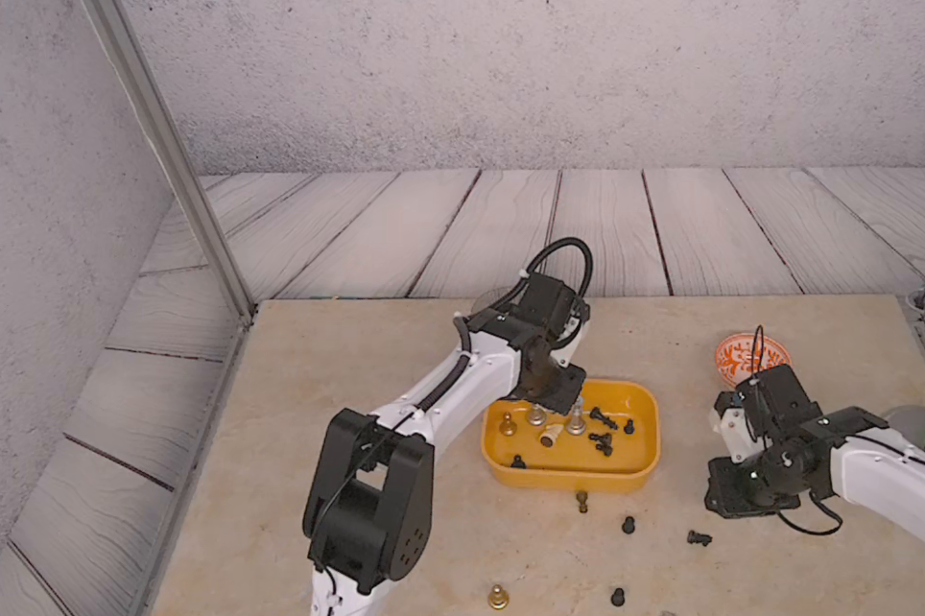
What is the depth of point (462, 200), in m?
1.13
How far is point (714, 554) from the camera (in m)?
0.94
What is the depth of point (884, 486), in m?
0.59
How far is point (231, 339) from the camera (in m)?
1.25
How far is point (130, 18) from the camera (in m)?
0.91
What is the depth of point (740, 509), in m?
0.80
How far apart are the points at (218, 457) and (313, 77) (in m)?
0.56
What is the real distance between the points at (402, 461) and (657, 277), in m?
0.76
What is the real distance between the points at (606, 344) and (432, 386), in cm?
57.9
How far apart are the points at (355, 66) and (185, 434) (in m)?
0.60
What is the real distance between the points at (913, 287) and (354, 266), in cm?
95.6
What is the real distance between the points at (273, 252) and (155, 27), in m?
0.37
